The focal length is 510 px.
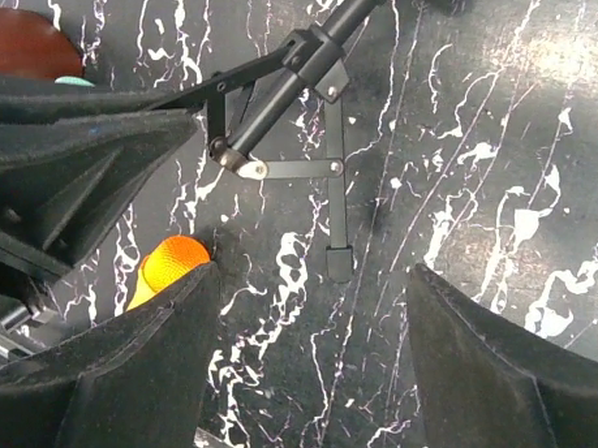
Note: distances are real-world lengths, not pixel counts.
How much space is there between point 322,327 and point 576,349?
0.539 feet

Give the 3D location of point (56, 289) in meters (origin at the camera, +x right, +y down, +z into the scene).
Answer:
(-0.234, 0.063, 0.500)

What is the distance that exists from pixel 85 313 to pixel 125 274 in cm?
7.4

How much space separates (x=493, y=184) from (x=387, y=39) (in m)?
0.11

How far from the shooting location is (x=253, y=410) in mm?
419

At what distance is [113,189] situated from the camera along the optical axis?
0.21 metres

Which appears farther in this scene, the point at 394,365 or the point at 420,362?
the point at 394,365

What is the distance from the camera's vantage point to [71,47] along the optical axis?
41.6cm

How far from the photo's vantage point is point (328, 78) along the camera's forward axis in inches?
9.98

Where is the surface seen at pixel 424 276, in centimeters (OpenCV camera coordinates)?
(3.2, 1.3, 12.9)

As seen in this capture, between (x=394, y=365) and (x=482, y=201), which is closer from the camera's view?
(x=482, y=201)

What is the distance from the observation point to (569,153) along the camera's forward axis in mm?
272

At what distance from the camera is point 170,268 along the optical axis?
1.207 ft

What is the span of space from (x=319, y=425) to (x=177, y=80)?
28.1 cm

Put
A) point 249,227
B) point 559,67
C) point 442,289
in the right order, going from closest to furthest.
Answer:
1. point 442,289
2. point 559,67
3. point 249,227

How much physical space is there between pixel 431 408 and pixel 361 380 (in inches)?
10.26

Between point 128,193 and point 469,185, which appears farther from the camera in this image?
point 469,185

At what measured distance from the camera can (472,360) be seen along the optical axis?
0.282ft

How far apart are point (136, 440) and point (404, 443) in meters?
0.32

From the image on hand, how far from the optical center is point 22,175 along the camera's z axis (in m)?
0.17

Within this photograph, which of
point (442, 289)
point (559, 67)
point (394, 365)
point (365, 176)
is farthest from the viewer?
point (394, 365)

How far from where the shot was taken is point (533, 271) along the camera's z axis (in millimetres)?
295

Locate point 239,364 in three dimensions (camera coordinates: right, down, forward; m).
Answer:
(-0.048, 0.112, 0.415)
